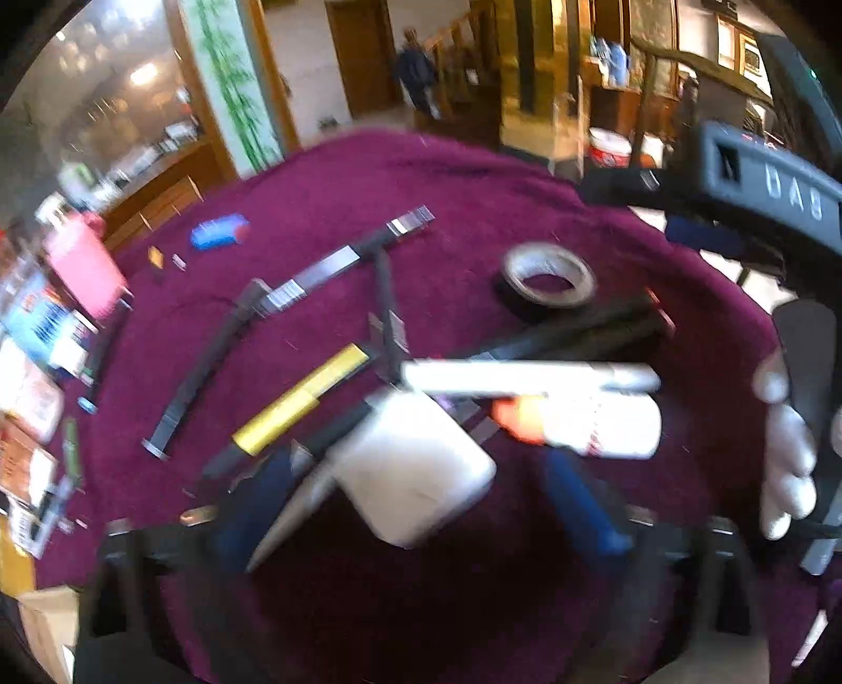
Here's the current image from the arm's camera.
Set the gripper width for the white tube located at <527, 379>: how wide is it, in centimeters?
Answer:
1.5 cm, roughly.
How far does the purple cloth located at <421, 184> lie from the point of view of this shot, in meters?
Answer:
I'd say 0.316 m.
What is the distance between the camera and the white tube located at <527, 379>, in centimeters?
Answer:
Maybe 13.7 cm.
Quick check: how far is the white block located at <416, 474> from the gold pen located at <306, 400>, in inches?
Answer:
My estimate is 3.0 in.
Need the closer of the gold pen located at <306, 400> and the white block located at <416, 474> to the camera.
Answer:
The white block is closer to the camera.
